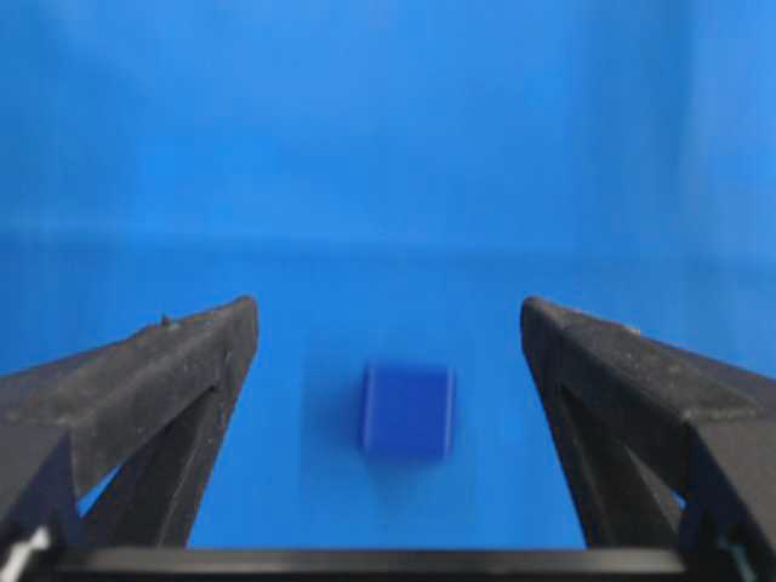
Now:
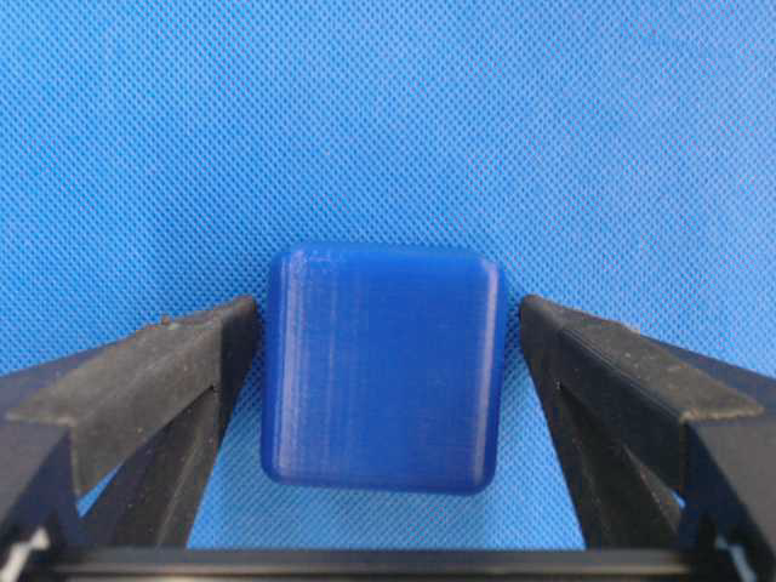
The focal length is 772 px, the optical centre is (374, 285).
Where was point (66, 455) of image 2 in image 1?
on the gripper
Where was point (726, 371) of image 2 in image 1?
on the gripper
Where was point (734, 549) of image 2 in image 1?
on the gripper
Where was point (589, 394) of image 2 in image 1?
on the gripper
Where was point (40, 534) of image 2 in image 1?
on the gripper
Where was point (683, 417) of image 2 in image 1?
on the gripper
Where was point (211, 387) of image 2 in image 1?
on the gripper
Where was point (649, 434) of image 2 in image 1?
on the gripper
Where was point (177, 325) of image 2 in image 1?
on the gripper
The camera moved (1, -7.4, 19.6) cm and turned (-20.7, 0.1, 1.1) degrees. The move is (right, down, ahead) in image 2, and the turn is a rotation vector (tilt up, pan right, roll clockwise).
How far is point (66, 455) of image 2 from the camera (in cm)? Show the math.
Same point in image 1: it moves with the camera, so can't triangulate
Depth ≈ 9.2 cm
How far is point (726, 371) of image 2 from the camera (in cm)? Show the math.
Same point in image 1: it moves with the camera, so can't triangulate
Depth ≈ 10.9 cm
